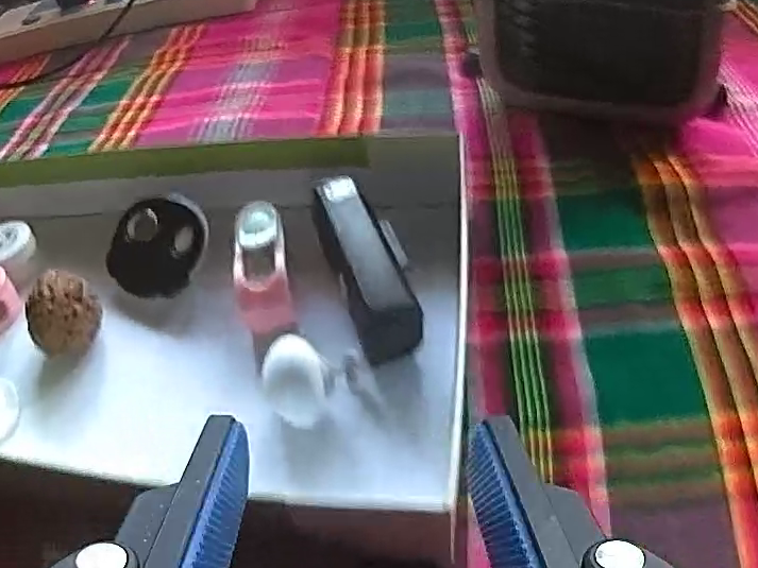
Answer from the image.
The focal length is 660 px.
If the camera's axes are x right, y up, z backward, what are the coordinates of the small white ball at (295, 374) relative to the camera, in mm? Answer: (-16, -29, -183)
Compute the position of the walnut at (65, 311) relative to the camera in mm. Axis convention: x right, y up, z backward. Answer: (-100, -15, -215)
